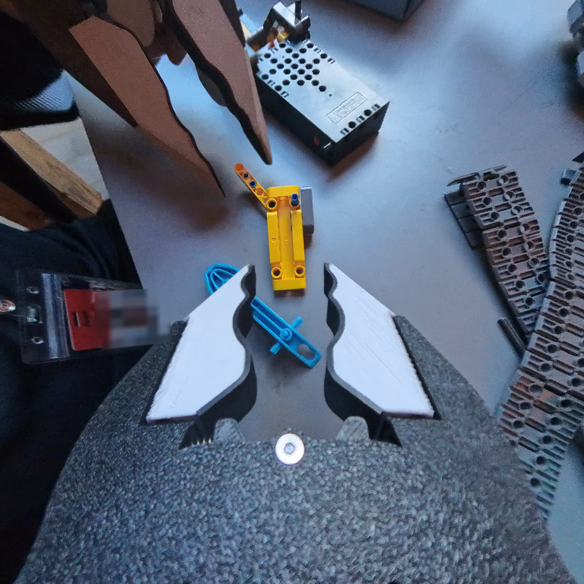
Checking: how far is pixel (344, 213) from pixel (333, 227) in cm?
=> 1.5 centimeters.
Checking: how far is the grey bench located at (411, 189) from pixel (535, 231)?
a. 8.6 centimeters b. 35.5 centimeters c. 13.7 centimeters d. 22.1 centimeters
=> a. 8.6 centimeters
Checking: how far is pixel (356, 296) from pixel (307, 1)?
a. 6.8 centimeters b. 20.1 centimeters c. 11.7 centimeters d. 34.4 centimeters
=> d. 34.4 centimeters
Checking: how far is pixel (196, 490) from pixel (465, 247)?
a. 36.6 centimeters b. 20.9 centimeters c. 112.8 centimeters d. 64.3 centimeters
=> b. 20.9 centimeters
